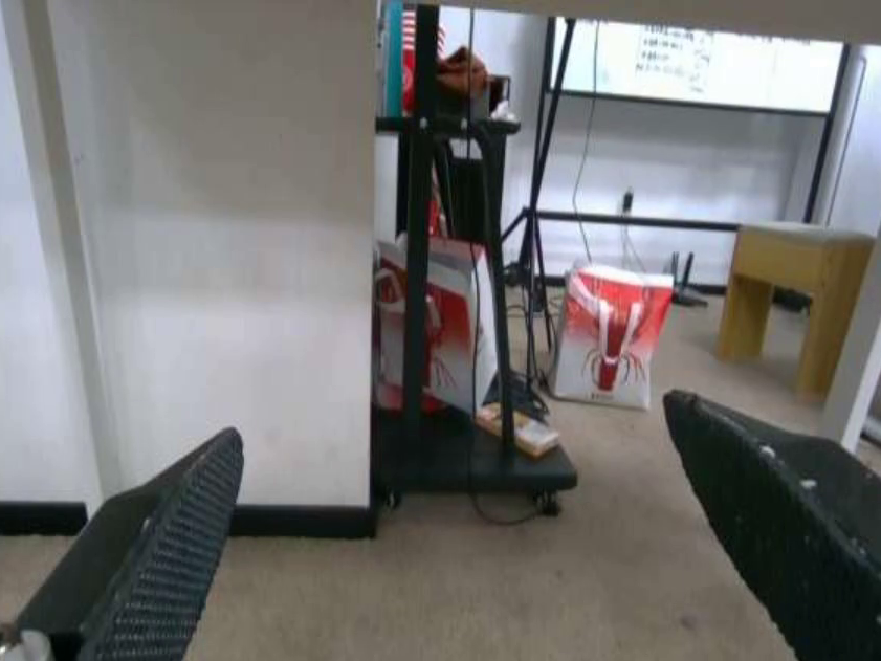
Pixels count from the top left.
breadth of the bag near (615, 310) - 0.26 metres
